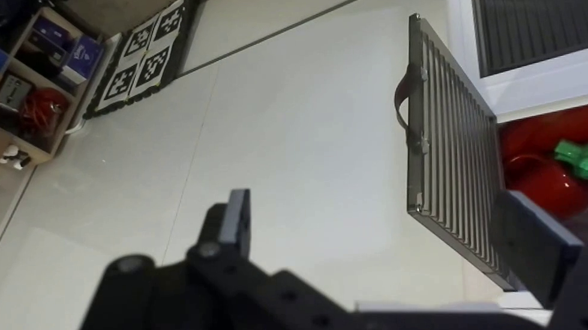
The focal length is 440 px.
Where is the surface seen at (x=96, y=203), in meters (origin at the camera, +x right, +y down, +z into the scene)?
(-0.728, 0.142, 1.617)

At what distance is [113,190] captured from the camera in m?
1.589

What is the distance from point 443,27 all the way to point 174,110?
39.28 inches

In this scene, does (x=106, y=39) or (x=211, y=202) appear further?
(x=106, y=39)

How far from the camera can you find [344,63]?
1162 millimetres

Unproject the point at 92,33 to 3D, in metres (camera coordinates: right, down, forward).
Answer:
(-1.118, -0.728, 2.410)

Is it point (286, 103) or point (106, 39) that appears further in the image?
point (106, 39)

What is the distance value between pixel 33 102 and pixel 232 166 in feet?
4.608

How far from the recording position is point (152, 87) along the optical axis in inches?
69.82

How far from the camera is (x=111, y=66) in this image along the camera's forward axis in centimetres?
220.4

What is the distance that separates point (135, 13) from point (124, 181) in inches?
42.86

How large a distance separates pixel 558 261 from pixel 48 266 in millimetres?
1802

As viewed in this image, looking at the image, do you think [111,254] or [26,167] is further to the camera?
[26,167]

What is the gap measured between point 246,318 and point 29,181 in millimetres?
2423

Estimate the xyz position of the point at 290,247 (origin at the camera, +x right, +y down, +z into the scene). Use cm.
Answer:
(-0.9, 18.2, 97.5)

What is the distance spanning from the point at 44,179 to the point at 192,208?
1.185 m

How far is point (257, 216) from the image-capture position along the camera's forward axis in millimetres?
1082

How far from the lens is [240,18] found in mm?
1659

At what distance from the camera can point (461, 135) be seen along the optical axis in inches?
17.42

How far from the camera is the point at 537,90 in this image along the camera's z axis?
50.8cm

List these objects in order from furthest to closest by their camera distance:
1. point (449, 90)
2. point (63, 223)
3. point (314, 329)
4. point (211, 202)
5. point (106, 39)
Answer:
point (106, 39) → point (63, 223) → point (211, 202) → point (449, 90) → point (314, 329)

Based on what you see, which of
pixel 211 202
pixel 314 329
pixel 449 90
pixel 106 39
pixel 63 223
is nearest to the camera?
pixel 314 329

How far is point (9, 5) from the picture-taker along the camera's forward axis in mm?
2012
